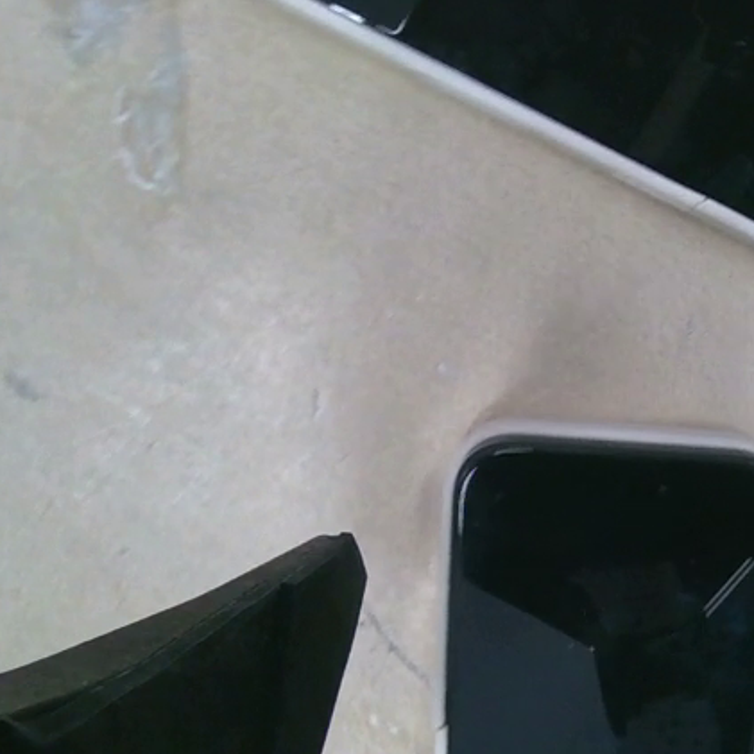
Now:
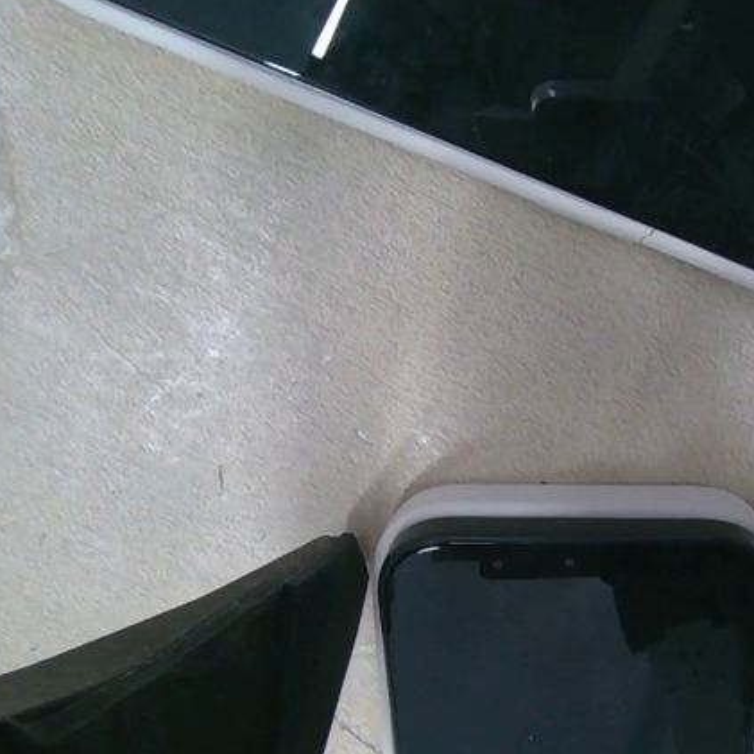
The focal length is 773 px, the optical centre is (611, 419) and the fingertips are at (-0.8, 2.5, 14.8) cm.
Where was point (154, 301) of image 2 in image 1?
[283, 240]
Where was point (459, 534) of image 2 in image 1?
[526, 445]
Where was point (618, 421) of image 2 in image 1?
[661, 370]
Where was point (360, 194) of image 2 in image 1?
[465, 163]
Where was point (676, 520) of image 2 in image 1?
[707, 447]
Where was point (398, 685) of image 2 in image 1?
[455, 618]
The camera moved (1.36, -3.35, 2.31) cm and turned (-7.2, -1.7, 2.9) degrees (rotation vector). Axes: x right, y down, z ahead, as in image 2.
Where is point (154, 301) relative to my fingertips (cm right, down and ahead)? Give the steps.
Match in image 1: (283, 240)
Lens distortion: small
Without the rotation = (283, 240) rotated by (7.2, 1.7, -2.9) degrees = (287, 154)
Disparity in y = 154 - 301 = -147 px
Pixels from centre = 154 - 419 = -265 px
Depth = (focal length * move down - pixels from centre * move ahead) / disparity = (773 * (-3.35) - (-265) * 2.31) / (-147) = (-2589.55 - (-612.15)) / (-147) = -1977.4 / (-147) = 13.5 cm
Right of the camera = (x - centre x) * depth / focal length = (154 - 611) * 13.5 / 773 = -8.0 cm
Down from the camera = (y - centre y) * depth / focal length = (301 - 419) * 13.5 / 773 = -2.1 cm
Offset = (right, down, depth) - fingertips = (-8.0, -2.1, 13.5) - (-0.8, 2.5, 14.8) = (-7.2, -4.6, -1.3) cm
Between the fingers? no
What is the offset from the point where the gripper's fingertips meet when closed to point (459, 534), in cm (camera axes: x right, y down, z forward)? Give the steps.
Match in image 1: (526, 445)
Lens distortion: small
Without the rotation = (526, 445) rotated by (7.2, 1.7, -2.9) degrees = (548, 351)
Disparity in y = 351 - 534 = -183 px
Pixels from centre = 351 - 419 = -68 px
Depth = (focal length * move down - pixels from centre * move ahead) / disparity = (773 * (-3.35) - (-68) * 2.31) / (-183) = (-2589.55 - (-157.08)) / (-183) = -2432.47 / (-183) = 13.3 cm
Right of the camera = (x - centre x) * depth / focal length = (459 - 611) * 13.3 / 773 = -2.6 cm
Down from the camera = (y - centre y) * depth / focal length = (534 - 419) * 13.3 / 773 = 2.0 cm
Offset = (right, down, depth) - fingertips = (-2.6, 2.0, 13.3) - (-0.8, 2.5, 14.8) = (-1.8, -0.5, -1.5) cm
Between the fingers? maybe
